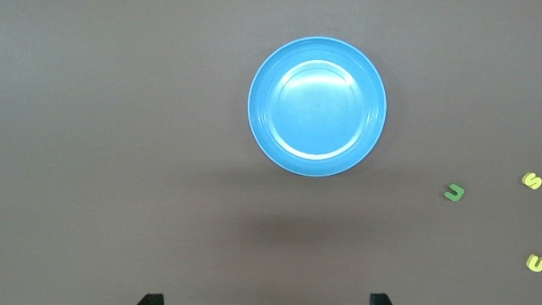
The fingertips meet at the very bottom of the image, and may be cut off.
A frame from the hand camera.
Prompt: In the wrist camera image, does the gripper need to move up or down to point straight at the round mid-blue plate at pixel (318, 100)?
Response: Up.

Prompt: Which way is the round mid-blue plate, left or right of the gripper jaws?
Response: Right.

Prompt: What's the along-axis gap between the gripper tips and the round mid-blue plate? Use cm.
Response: 36 centimetres.

